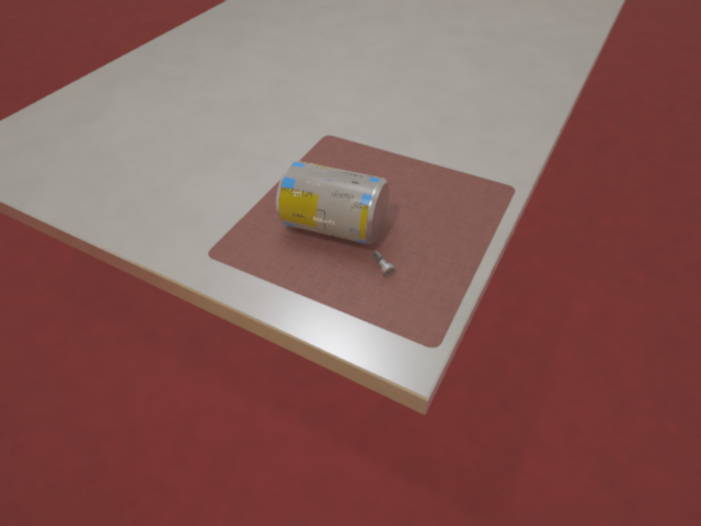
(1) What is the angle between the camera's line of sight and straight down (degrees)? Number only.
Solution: 44
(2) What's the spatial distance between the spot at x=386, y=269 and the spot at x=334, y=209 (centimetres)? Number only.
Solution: 8.2
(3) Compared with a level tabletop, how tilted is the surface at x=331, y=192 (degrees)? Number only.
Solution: 33
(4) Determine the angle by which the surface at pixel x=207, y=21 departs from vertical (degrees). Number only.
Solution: 90
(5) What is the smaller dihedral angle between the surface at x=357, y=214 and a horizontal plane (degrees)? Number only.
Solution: 59
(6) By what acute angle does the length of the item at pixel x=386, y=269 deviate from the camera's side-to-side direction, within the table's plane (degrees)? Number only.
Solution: 62
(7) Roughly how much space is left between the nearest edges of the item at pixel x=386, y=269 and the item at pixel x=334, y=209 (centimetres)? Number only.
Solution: 1.2
